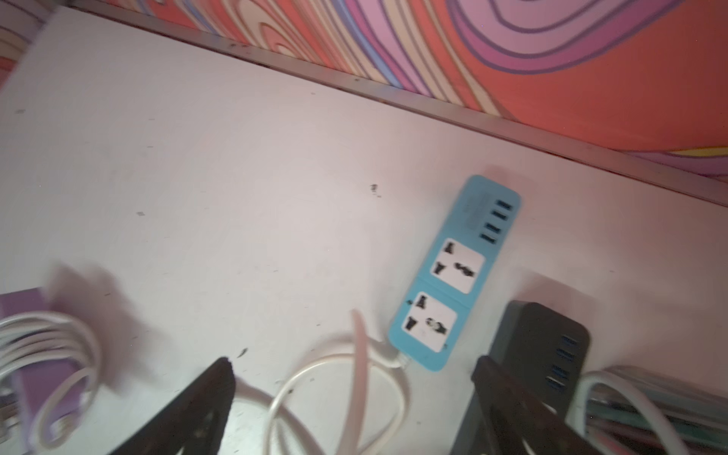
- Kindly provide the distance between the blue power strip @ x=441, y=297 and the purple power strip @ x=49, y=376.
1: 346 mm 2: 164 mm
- 1: 346 mm
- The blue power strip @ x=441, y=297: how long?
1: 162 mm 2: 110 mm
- 1: 162 mm
